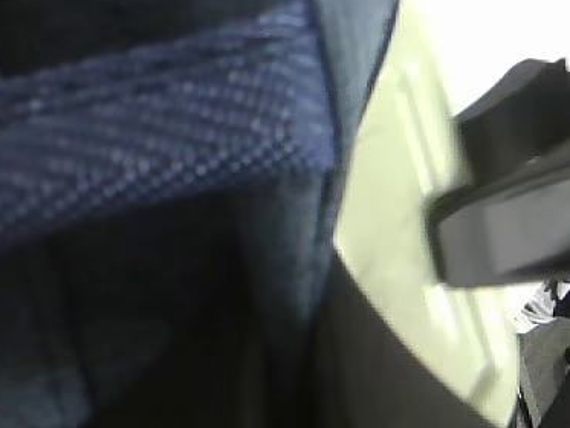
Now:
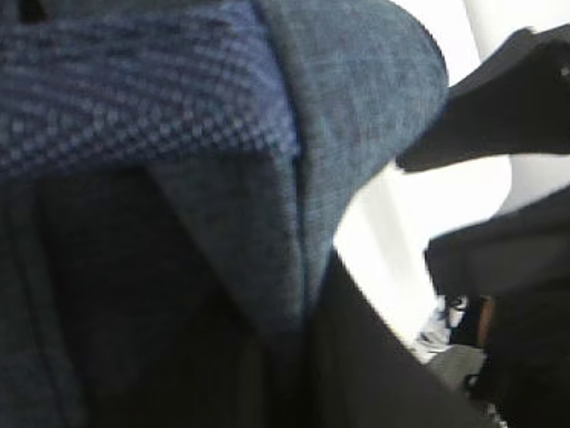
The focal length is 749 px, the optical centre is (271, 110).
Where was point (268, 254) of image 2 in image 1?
moved
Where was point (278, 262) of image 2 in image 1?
moved
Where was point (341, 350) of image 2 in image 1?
on the gripper
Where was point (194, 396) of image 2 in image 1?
on the gripper
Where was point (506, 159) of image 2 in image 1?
out of view
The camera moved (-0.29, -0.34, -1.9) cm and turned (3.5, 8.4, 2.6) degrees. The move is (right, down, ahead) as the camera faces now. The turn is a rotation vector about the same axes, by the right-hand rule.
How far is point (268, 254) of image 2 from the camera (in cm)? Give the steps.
Same point in image 1: it moved, so can't triangulate
Estimated depth ≈ 8.9 cm
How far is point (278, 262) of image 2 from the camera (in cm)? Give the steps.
Same point in image 1: it moved, so can't triangulate
Estimated depth ≈ 8.9 cm
